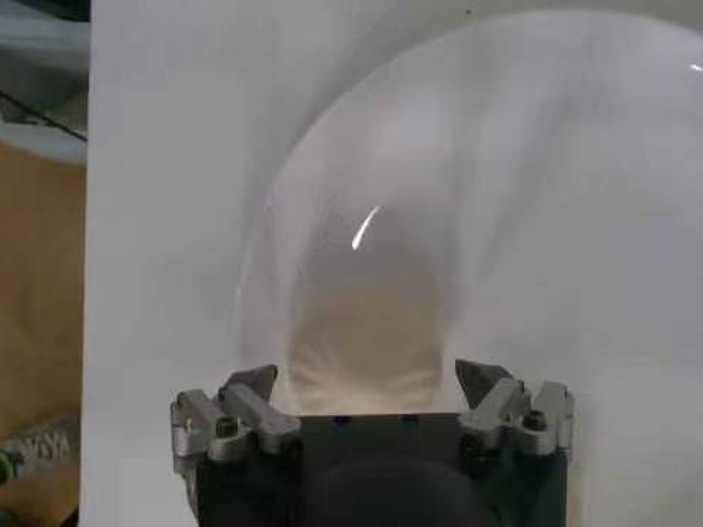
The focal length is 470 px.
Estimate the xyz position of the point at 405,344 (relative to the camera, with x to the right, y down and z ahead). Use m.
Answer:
(0.030, 0.045, 0.262)

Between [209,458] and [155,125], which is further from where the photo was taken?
[155,125]

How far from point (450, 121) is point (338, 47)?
7.2 centimetres

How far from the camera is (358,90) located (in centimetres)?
22.8

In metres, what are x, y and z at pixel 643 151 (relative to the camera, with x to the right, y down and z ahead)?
(0.149, -0.057, 0.239)

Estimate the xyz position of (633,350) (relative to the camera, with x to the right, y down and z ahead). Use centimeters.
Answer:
(15.6, 4.8, 25.6)

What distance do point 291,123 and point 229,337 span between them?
124mm

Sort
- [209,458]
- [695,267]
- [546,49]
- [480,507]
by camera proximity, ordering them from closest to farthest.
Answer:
[480,507] → [209,458] → [546,49] → [695,267]

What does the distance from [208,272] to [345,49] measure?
0.469 ft

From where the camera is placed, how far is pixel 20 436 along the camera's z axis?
3.505ft

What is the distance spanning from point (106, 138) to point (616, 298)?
11.62 inches

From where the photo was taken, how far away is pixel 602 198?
0.25m

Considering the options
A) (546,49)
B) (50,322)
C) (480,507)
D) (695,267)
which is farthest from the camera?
(50,322)

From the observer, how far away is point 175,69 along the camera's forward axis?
0.26 m

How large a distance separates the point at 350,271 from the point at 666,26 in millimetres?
188

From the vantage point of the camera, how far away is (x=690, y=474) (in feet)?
0.85

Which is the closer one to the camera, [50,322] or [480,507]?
[480,507]

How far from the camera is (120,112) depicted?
26.2 centimetres

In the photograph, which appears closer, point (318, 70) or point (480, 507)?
point (480, 507)

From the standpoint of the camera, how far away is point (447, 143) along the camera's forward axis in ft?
0.80

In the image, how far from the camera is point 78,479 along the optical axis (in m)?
1.15

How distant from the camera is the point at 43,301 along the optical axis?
1.08 m

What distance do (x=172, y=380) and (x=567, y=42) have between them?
27.5 cm
